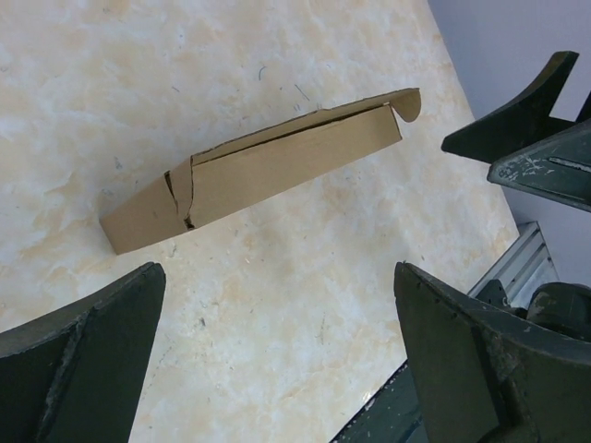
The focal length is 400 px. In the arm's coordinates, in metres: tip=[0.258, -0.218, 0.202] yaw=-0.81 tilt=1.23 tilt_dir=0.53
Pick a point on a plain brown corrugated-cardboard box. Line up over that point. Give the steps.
Plain brown corrugated-cardboard box: at (240, 173)
Spot straight below the gripper: (141, 308)
Gap right in the image ≈ 0.011 m
Gap up in the image ≈ 0.063 m
Image right, in the arm's axes = (cos(yaw), sin(yaw)) = (cos(-0.81), sin(-0.81)) = (0.689, -0.724)
Image up, in the arm's axes = (-sin(yaw), cos(yaw)) = (0.724, 0.689)
Move = gap right · image right + gap up · image up = 0.011 · (0.689, -0.724) + 0.063 · (0.724, 0.689) = (0.053, 0.035) m
Target = tip + move = (0.258, -0.218) + (0.053, 0.035) = (0.311, -0.183) m
Distance to move = √(0.053² + 0.035²) = 0.064 m
Already lined up (within 0.02 m)? 0.064 ≥ 0.02, so no
